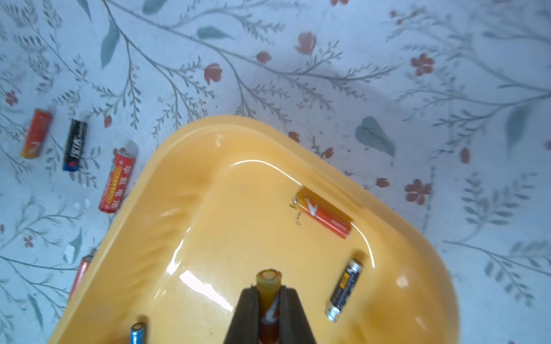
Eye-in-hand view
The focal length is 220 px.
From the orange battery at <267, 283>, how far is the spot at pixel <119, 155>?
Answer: About 0.161 meters apart.
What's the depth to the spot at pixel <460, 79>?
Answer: Estimated at 0.156 meters.
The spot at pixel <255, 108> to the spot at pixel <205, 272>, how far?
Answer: About 0.129 meters, straight-line.
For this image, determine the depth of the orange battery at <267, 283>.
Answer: The orange battery at <267, 283> sits about 0.090 meters away.
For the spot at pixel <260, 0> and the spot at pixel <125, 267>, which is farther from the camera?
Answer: The spot at pixel <260, 0> sits farther back.
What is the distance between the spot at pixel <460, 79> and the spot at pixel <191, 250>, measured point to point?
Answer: Around 0.227 meters, point to point.
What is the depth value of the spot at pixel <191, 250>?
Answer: 0.179 meters from the camera.
